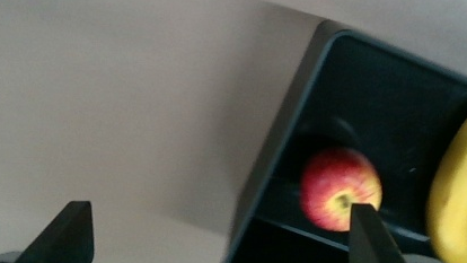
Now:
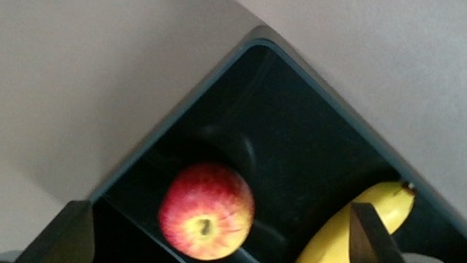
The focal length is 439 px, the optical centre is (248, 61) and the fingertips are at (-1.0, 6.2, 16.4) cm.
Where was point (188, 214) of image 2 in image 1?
[327, 196]
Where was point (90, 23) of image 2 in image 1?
[183, 71]
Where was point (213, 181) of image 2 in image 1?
[336, 161]
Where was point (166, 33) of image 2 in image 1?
[247, 57]
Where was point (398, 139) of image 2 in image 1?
out of view
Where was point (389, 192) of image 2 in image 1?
out of view
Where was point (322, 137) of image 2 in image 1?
[407, 92]
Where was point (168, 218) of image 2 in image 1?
[311, 205]
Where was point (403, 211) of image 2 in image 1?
out of view
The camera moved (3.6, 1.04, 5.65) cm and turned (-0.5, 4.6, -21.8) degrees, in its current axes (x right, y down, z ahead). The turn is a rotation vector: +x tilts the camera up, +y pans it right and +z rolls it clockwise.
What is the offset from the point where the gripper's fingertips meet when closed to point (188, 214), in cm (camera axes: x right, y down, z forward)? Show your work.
Match in image 1: (327, 196)
Lens distortion: small
With the camera's turn undone = (327, 196) rotated by (0.5, -4.6, 21.8) degrees = (237, 204)
Disparity in x = 237 - 188 = 49 px
Pixels from centre = 237 - 248 = -11 px
Depth = (focal length · move right - pixels from centre · move ahead) / disparity = (439 · 3.6 - (-11) · 5.65) / 49 = (1580.4 - (-62.15)) / 49 = 1642.55 / 49 = 33.5 cm
Right of the camera = (x - centre x) · depth / focal length = (188 - 248) · 33.5 / 439 = -4.6 cm
Down from the camera = (y - centre y) · depth / focal length = (214 - 61) · 33.5 / 439 = 11.7 cm
Offset = (right, down, depth) - fingertips = (-4.6, 11.7, 33.5) - (-1.0, 6.2, 16.4) = (-3.6, 5.5, 17.1) cm
Would closing now pinch that exact spot? no
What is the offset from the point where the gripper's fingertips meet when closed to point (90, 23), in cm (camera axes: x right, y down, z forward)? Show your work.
Match in image 1: (183, 71)
Lens distortion: small
With the camera's turn undone = (183, 71) rotated by (0.5, -4.6, 21.8) degrees = (149, 35)
Disparity in x = 149 - 90 = 59 px
Pixels from centre = 149 - 248 = -99 px
Depth = (focal length · move right - pixels from centre · move ahead) / disparity = (439 · 3.6 - (-99) · 5.65) / 59 = (1580.4 - (-559.35)) / 59 = 2139.75 / 59 = 36.3 cm
Right of the camera = (x - centre x) · depth / focal length = (90 - 248) · 36.3 / 439 = -13.1 cm
Down from the camera = (y - centre y) · depth / focal length = (23 - 61) · 36.3 / 439 = -3.1 cm
Offset = (right, down, depth) - fingertips = (-13.1, -3.1, 36.3) - (-1.0, 6.2, 16.4) = (-12.1, -9.3, 19.9) cm
Would closing now pinch that exact spot? no
